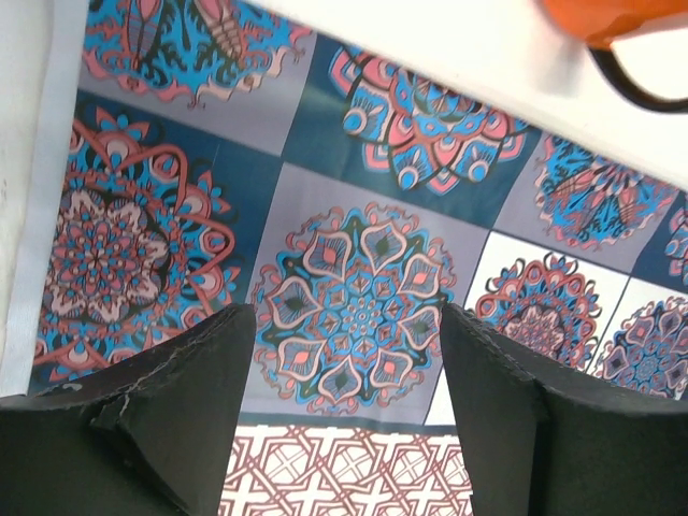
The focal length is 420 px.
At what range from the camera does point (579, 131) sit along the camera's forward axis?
221 mm

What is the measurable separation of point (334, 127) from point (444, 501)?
23.3 cm

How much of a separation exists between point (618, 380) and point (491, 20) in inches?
9.80

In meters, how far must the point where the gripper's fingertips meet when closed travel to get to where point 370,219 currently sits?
0.06

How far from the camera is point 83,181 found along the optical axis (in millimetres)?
153

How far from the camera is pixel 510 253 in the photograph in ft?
0.75

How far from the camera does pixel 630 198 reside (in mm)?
245

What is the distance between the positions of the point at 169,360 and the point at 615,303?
27.6cm

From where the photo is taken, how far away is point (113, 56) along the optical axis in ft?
0.47

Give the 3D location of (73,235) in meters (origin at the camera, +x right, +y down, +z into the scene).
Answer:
(-0.102, -0.010, 0.157)

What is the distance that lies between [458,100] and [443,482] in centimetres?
22.0

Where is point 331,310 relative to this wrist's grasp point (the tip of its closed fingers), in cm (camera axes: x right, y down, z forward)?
(-0.6, 0.5, 5.3)

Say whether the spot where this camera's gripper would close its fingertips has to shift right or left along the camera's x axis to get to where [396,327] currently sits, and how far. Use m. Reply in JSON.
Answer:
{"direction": "right", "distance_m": 0.027}

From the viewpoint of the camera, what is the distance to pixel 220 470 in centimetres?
11.5

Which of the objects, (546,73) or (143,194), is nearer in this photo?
(143,194)

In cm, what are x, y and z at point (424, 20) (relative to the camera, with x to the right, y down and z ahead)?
(3.4, -10.3, 17.9)

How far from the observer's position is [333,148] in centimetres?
17.9

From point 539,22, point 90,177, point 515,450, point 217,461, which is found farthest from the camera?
point 539,22

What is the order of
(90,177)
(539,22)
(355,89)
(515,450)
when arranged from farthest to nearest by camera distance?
(539,22)
(355,89)
(90,177)
(515,450)

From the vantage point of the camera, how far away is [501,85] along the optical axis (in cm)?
19.9

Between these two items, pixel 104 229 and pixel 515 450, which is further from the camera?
pixel 104 229

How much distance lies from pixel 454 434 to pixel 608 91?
211 millimetres

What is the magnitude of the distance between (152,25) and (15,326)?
0.399ft

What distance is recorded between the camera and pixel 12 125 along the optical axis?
0.14 m

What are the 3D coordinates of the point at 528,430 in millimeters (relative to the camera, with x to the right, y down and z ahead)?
(33, 30, 75)

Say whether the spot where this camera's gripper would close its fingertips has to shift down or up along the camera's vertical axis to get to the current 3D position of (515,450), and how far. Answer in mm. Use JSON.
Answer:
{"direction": "down", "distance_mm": 19}

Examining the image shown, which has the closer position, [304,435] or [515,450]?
[515,450]
